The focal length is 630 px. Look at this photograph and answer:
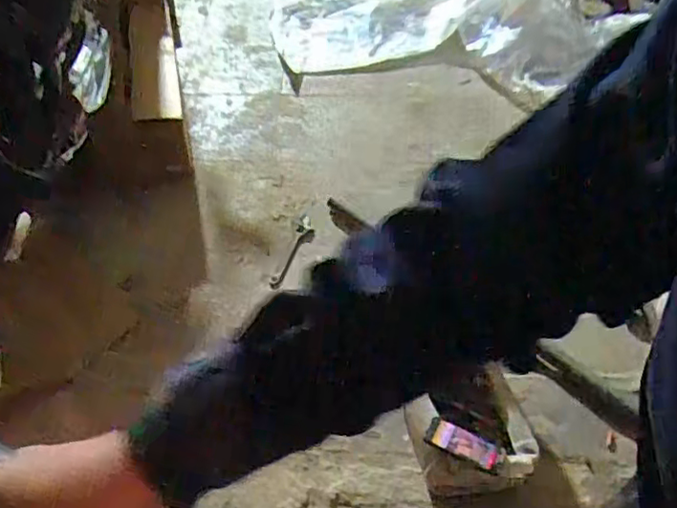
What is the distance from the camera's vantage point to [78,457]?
1.160 feet

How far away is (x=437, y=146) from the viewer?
2.26 metres

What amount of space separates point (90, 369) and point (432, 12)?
1.91 m

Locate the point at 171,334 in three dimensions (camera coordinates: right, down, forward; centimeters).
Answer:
(-46.7, 22.4, 172.0)

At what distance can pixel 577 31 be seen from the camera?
266.9cm

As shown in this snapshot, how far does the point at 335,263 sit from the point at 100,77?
259.7cm

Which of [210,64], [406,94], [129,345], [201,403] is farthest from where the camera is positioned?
[210,64]

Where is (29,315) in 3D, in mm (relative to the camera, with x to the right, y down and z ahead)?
(-876, 173, 1714)

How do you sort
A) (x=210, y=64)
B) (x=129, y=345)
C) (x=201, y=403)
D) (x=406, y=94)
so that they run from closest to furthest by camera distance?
(x=201, y=403)
(x=129, y=345)
(x=406, y=94)
(x=210, y=64)

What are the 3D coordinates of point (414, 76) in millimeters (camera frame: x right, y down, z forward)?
(287, -682, 2429)

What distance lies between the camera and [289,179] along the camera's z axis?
2.08 metres

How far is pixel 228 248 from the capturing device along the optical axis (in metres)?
1.87

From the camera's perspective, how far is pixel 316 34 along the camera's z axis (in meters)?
2.79

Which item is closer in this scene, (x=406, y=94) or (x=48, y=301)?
(x=48, y=301)

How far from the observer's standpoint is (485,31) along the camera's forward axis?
241.3 cm

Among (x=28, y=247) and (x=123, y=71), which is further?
(x=123, y=71)

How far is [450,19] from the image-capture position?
8.163 ft

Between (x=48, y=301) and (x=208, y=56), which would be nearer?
(x=48, y=301)

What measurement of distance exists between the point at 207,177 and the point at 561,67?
149.9 centimetres

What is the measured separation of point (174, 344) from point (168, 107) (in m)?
1.18

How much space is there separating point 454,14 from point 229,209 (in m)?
1.22

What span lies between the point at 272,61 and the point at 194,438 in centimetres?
255.0

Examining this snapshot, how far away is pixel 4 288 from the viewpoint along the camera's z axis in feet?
5.61
